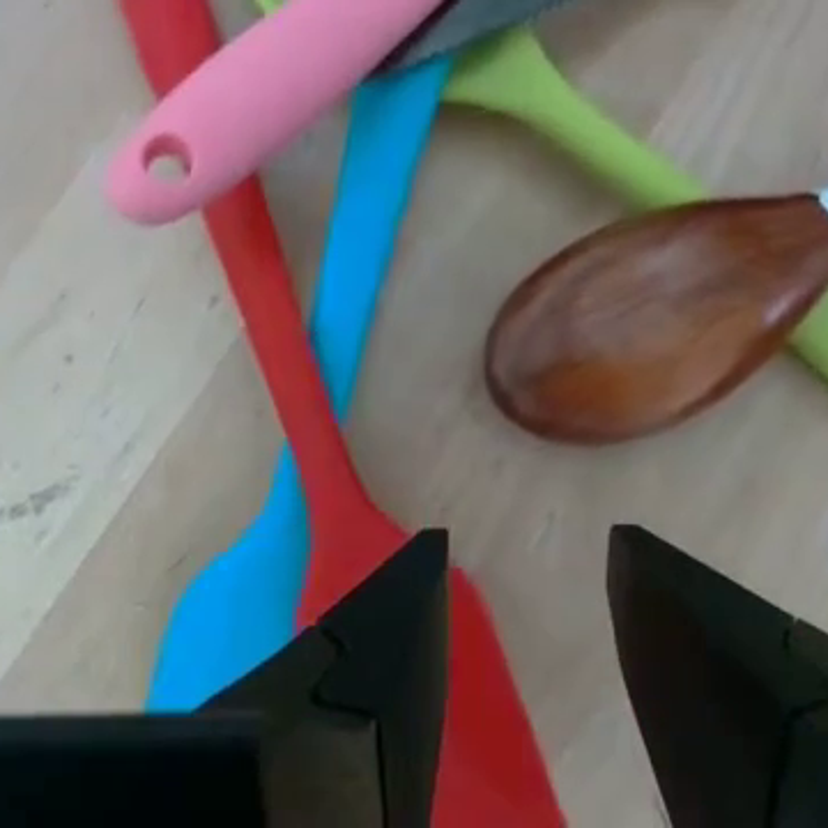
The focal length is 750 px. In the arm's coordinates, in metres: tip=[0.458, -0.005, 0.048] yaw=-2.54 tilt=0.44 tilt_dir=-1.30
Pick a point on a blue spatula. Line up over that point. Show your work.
Blue spatula: at (297, 518)
Spot straight below the gripper: (469, 528)
Gap right in the image ≈ -0.034 m
Gap up in the image ≈ 0.003 m
Image right, in the arm's axes = (cos(yaw), sin(yaw)) = (cos(-2.54), sin(-2.54)) = (-0.824, -0.566)
Image up, in the arm's axes = (-sin(yaw), cos(yaw)) = (0.566, -0.824)
Move = gap right × image right + gap up × image up = -0.034 × (-0.824, -0.566) + 0.003 × (0.566, -0.824) = (0.030, 0.017) m
Target = tip + move = (0.458, -0.005) + (0.030, 0.017) = (0.488, 0.012) m
Length of the move = √(0.030² + 0.017²) = 0.034 m
Already lined up (within 0.02 m)? 0.034 ≥ 0.02, so no
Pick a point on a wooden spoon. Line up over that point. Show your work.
Wooden spoon: at (679, 323)
Spot straight below the gripper: (469, 528)
Gap right in the image ≈ 0.035 m
Gap up in the image ≈ 0.039 m
Image right, in the arm's axes = (cos(yaw), sin(yaw)) = (cos(-2.54), sin(-2.54)) = (-0.824, -0.566)
Image up, in the arm's axes = (-sin(yaw), cos(yaw)) = (0.566, -0.824)
Move = gap right × image right + gap up × image up = 0.035 × (-0.824, -0.566) + 0.039 × (0.566, -0.824) = (-0.007, -0.052) m
Target = tip + move = (0.458, -0.005) + (-0.007, -0.052) = (0.451, -0.057) m
Length of the move = √((-0.007)² + (-0.052)²) = 0.052 m
Already lined up (within 0.02 m)? 0.052 ≥ 0.02, so no
